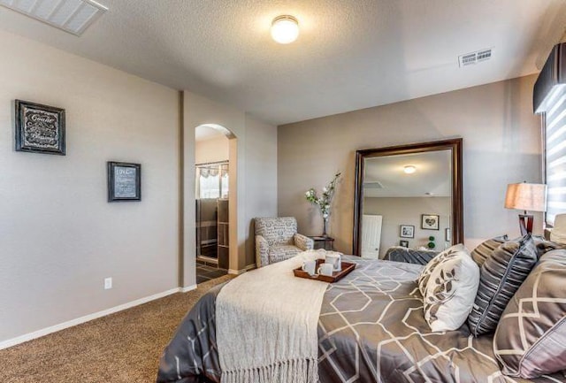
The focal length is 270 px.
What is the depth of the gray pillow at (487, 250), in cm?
175.2
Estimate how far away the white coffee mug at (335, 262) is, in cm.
225.2
